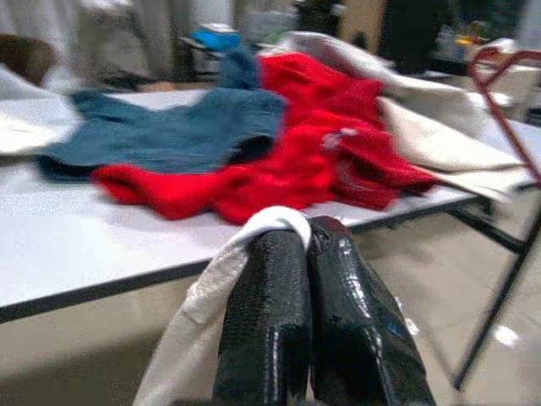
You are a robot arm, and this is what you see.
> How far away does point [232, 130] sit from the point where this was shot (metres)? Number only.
0.409
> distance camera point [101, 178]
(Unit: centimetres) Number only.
36.0
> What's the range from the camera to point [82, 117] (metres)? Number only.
0.612
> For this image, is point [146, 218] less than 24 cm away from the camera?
No
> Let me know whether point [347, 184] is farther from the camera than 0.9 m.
No
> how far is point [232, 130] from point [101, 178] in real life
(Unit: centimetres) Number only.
15.2
